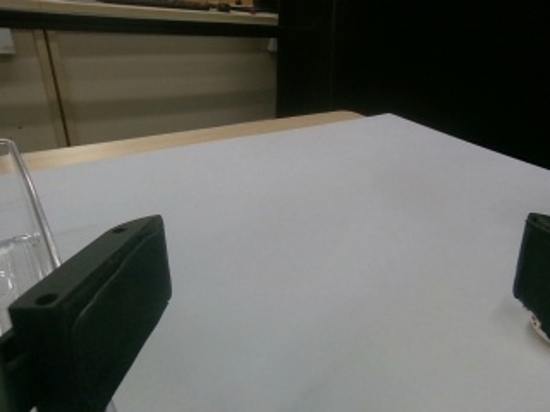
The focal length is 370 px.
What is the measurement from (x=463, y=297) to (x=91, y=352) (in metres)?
0.257

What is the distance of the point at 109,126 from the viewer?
1.518 m

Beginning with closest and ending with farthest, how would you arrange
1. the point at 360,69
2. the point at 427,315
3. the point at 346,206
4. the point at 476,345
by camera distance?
the point at 476,345 → the point at 427,315 → the point at 346,206 → the point at 360,69

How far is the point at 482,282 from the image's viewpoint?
27.3cm

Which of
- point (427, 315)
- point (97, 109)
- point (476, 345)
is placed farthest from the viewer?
point (97, 109)

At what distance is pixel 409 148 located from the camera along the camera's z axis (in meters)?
0.510

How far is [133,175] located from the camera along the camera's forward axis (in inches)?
14.91

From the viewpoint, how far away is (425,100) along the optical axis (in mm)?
1027

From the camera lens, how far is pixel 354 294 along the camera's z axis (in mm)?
254

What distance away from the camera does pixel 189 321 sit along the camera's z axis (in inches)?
8.88

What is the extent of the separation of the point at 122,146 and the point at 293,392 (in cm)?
40.8

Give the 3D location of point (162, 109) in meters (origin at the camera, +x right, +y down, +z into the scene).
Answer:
(-0.470, -0.409, 1.611)

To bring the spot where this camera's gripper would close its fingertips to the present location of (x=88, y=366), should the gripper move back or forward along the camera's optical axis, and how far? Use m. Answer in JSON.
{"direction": "back", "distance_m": 0.048}

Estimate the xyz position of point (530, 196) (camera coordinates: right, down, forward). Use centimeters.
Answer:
(29.5, -1.1, 40.7)

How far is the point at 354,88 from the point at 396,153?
0.880m

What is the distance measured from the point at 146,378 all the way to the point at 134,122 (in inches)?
60.06

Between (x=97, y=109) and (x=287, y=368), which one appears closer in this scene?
(x=287, y=368)

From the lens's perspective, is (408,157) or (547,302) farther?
(408,157)

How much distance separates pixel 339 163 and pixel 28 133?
4.362 ft

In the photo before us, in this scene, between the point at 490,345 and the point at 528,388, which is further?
the point at 490,345

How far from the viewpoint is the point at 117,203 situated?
13.13 inches

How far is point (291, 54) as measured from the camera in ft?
4.398

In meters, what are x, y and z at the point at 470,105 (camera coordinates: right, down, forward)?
(0.494, -0.255, 0.905)

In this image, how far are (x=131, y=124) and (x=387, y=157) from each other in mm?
1337

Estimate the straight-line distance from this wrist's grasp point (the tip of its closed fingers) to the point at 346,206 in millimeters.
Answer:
250

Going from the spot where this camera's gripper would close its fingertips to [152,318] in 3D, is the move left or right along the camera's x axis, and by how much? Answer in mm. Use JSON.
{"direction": "left", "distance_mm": 45}

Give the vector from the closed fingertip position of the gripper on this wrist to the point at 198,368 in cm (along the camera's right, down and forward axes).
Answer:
(-5.8, 7.8, 8.6)
